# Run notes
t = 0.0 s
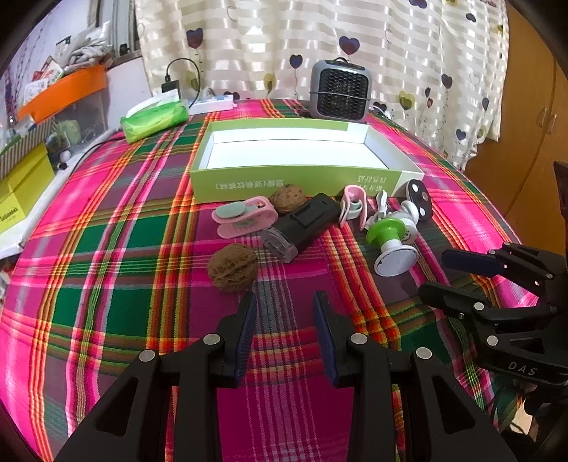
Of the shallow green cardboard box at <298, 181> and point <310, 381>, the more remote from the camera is the shallow green cardboard box at <298, 181>.
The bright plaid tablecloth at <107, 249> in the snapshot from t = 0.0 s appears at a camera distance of 6 inches.
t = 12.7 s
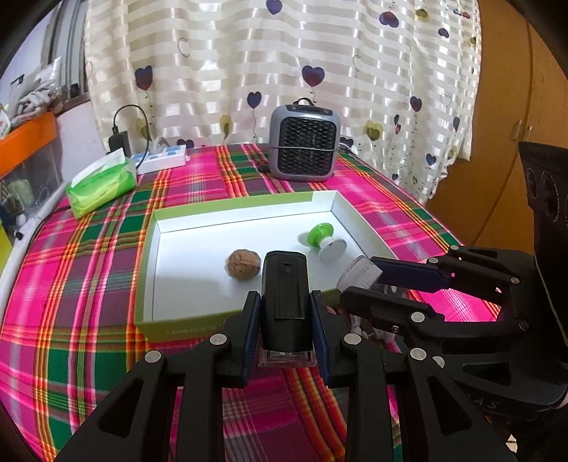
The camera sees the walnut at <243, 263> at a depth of 8 inches.
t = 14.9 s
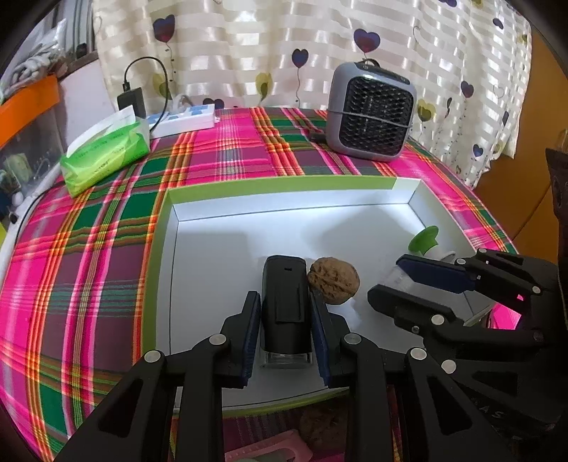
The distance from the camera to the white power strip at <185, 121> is 11 inches.
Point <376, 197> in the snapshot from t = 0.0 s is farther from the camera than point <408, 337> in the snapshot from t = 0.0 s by 4 inches.
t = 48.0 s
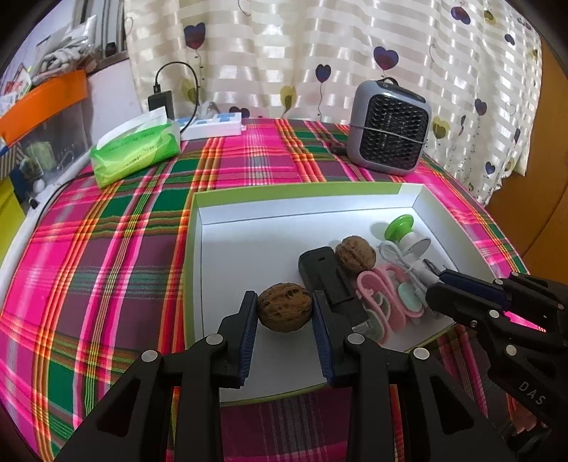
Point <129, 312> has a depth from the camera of 5 inches.
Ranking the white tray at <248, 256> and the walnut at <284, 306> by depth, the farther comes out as the white tray.
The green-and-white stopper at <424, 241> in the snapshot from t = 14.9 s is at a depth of 6 inches.
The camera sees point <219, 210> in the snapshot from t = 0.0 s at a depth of 6 inches.
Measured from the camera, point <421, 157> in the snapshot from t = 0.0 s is 13 inches away.
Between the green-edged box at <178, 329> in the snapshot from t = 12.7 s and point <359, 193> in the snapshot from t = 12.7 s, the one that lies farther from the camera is point <359, 193> in the snapshot from t = 12.7 s.
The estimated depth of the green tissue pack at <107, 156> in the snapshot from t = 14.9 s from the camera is 8 inches.
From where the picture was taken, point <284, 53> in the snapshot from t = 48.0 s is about 13 inches away.
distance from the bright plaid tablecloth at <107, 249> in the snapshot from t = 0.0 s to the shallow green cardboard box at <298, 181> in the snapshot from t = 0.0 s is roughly 7 inches
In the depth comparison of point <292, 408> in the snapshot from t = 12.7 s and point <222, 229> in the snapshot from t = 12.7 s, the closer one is point <292, 408> in the snapshot from t = 12.7 s.
